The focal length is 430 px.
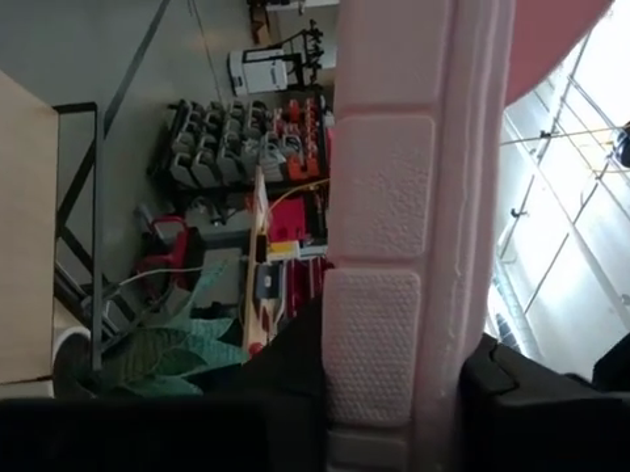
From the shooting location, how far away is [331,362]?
2.85 inches

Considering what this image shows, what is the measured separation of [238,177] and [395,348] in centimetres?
313.5

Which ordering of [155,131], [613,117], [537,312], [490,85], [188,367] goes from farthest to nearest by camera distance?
1. [537,312]
2. [155,131]
3. [613,117]
4. [188,367]
5. [490,85]

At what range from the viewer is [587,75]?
292.8 cm

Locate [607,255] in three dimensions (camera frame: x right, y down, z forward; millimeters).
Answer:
(2033, 133, 2857)

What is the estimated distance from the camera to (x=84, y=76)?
2341 millimetres

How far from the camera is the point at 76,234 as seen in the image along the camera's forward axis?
202.7 centimetres

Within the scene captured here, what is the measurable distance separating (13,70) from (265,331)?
5.466ft

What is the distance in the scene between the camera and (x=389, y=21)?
0.070m

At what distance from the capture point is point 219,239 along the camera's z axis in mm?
2980

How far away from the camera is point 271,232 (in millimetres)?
2795

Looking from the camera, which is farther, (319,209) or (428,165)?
(319,209)

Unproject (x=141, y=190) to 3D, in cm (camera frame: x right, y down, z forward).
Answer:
(-114.6, -29.9, 284.7)

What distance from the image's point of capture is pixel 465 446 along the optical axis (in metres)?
0.066

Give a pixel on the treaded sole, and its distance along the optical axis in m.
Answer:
(370, 342), 0.071 m

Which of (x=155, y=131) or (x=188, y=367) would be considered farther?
(x=155, y=131)

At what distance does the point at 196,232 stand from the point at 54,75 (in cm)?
117.9

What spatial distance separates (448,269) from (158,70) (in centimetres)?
377.7
